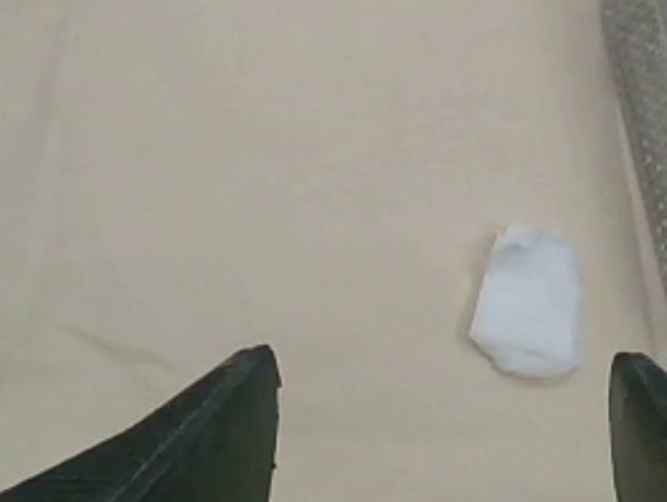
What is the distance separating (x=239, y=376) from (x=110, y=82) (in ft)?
1.181

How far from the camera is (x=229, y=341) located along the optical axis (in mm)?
432

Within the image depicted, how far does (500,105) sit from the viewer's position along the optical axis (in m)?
0.519

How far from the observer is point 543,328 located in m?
0.464

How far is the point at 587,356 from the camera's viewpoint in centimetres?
46.7

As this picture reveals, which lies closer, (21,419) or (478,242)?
(21,419)

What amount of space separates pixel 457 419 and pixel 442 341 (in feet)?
0.121

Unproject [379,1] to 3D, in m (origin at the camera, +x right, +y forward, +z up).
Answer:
(0.025, 0.528, 0.132)

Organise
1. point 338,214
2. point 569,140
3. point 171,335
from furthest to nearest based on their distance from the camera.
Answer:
point 569,140
point 338,214
point 171,335

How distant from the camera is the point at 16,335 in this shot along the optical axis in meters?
0.414

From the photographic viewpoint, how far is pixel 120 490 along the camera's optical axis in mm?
96

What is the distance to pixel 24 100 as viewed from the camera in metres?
0.458

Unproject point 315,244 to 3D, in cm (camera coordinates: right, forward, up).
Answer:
(-0.7, 46.1, 0.3)

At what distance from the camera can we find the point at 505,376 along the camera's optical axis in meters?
0.454

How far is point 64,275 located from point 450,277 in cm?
16.9

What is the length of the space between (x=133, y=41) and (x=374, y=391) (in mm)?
199

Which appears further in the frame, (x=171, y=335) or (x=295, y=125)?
(x=295, y=125)

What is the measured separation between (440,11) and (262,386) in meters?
0.427

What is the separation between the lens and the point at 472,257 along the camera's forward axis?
0.476 meters

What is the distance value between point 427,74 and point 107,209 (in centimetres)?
17.6

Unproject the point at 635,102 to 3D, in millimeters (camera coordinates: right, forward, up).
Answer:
(163, 520, 80)

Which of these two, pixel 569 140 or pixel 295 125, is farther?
pixel 569 140

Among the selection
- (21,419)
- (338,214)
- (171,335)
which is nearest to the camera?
(21,419)
